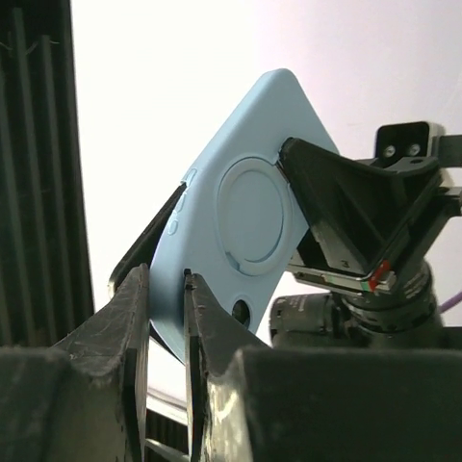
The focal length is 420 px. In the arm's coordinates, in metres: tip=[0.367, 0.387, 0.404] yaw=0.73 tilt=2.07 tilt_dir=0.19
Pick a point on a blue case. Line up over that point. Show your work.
Blue case: at (236, 225)
Where the gripper would land: (169, 279)
Error right in the image ≈ 0.048 m
Error up in the image ≈ -0.004 m
Image right, in the arm's axes = (cos(yaw), sin(yaw)) = (cos(0.73), sin(0.73)) = (0.745, 0.667)
Image up, in the arm's axes = (-sin(yaw), cos(yaw)) = (-0.667, 0.745)
Move = error right × image right + error up × image up = 0.048 × (0.745, 0.667) + (-0.004) × (-0.667, 0.745) = (0.038, 0.029) m
Goal = tip + move = (0.367, 0.387) + (0.038, 0.029) = (0.405, 0.416) m
Length of the move = √(0.038² + 0.029²) = 0.048 m
Lined up before moving (within 0.02 m)? 0.048 ≥ 0.02, so no
